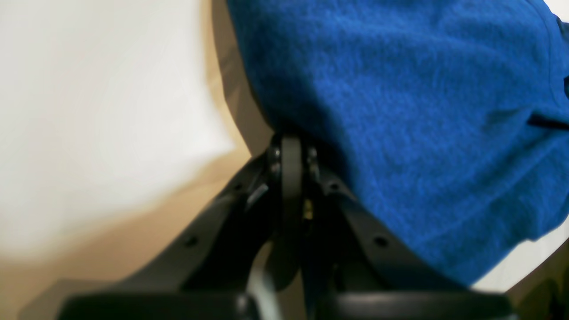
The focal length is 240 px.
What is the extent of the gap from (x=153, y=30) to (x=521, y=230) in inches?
9.72

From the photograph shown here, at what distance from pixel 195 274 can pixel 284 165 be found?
0.055 metres

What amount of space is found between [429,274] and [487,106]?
0.159m

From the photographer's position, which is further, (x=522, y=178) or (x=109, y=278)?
(x=522, y=178)

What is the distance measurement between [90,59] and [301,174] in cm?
10.6

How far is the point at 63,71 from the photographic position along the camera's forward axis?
0.337 feet

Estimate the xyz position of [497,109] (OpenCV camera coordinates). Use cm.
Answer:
(14.2, -3.6, 16.2)

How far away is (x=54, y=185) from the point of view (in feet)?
0.333

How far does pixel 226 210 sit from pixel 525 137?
8.38 inches

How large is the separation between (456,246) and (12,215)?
0.223 meters

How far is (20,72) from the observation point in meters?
0.097

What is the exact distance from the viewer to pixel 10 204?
0.314 feet

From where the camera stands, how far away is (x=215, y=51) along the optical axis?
0.416 ft

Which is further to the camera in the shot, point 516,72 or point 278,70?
point 516,72

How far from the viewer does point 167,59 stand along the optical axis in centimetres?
11.7

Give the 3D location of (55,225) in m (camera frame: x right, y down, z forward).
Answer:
(-0.099, 0.027, 0.101)

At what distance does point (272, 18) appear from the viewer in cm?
10.0

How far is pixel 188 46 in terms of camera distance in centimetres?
12.2

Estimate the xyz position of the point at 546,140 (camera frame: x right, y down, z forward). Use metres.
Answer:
(0.186, -0.016, 0.171)

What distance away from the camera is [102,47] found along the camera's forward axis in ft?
0.353
